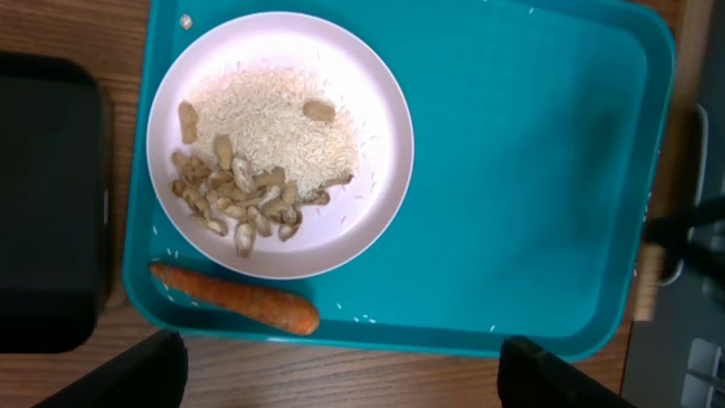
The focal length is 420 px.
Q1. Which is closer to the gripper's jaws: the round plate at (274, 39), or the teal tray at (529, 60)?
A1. Looking at the round plate and the teal tray, the one closer to the robot's fingers is the round plate.

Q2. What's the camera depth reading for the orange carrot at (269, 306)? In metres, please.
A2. The distance from the camera to the orange carrot is 0.302 metres.

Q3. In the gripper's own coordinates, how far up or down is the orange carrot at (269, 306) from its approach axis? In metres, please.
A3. The up/down offset of the orange carrot at (269, 306) from the tool axis, in the gripper's own frame, is 0.127 metres down.

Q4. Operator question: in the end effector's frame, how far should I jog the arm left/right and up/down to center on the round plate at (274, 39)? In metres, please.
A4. The alignment correction needed for the round plate at (274, 39) in the gripper's frame is 0.049 metres left and 0.045 metres up.

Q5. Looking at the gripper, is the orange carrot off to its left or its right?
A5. To grasp the orange carrot, the jaws have to slide left.

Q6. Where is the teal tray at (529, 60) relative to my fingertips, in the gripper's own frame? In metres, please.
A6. In the end effector's own frame, reaching the teal tray at (529, 60) takes a move of 0.151 metres right, 0.026 metres up and 0.287 metres forward.

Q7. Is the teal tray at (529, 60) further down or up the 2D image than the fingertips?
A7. The teal tray at (529, 60) is further up in the 2D image.

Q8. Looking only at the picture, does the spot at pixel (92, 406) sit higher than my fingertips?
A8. No.

